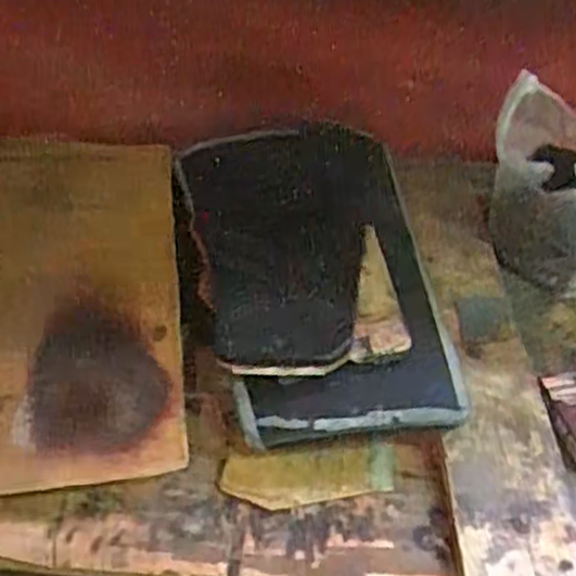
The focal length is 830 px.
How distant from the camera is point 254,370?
26.66 inches

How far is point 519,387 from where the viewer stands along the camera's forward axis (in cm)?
69.8

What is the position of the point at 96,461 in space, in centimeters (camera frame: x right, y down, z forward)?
(-14.3, 12.9, 62.2)

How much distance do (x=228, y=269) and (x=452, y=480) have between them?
1.019 feet

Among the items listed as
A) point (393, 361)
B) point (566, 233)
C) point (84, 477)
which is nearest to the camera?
point (84, 477)

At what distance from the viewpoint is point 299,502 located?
25.02 inches

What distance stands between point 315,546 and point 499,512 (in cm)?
13.4

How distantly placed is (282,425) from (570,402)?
0.24 metres

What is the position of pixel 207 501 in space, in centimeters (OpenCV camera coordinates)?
(-6.1, 16.3, 63.7)

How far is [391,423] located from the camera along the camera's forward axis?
64.6 cm

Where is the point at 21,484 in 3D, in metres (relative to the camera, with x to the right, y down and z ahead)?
(-0.194, 0.142, 0.608)

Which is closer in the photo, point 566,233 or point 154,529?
point 154,529

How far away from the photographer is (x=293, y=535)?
0.61 meters

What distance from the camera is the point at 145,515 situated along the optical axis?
624mm

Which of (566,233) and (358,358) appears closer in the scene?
(358,358)

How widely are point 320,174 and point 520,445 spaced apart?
298 mm

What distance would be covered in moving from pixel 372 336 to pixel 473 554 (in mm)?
198

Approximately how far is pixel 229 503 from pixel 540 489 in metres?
0.23

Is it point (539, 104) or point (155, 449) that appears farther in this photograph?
point (539, 104)

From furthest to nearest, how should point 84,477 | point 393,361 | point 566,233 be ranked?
point 566,233 → point 393,361 → point 84,477

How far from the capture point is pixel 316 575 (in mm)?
590

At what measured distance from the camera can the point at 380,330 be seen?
0.70 metres

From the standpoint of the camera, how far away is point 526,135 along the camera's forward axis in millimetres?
863
